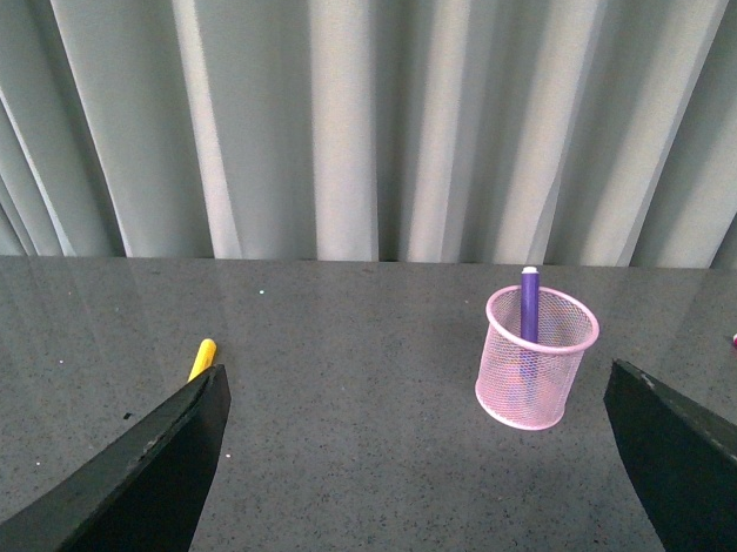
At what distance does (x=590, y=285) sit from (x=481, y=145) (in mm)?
239

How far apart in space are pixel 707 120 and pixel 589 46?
21.3 centimetres

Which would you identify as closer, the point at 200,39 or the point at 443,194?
the point at 200,39

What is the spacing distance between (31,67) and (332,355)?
473mm

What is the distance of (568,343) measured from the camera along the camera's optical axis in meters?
0.412

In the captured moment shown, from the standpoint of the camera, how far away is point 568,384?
15.27 inches

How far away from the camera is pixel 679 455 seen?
78mm

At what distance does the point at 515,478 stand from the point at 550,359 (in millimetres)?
97

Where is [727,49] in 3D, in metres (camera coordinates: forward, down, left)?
(0.543, -0.261, -0.414)

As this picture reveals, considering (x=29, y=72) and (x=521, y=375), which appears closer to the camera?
(x=521, y=375)

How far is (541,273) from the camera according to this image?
0.657 meters

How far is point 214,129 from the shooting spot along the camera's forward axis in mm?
549

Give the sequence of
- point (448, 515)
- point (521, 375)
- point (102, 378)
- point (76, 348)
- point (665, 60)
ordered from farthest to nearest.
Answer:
point (665, 60)
point (76, 348)
point (102, 378)
point (521, 375)
point (448, 515)

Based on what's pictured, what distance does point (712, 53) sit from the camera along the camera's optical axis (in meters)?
0.550

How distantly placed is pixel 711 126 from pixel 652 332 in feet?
0.914

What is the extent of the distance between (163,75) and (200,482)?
592mm

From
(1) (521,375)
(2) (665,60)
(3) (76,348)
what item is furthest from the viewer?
(2) (665,60)

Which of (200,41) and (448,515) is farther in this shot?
(200,41)

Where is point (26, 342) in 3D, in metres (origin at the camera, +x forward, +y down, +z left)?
(0.494, 0.071, 0.365)

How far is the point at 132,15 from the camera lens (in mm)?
513

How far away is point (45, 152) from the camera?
569 millimetres

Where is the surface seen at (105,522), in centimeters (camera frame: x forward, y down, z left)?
(6.0, 3.2, 3.4)

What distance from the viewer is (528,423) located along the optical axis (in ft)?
1.319
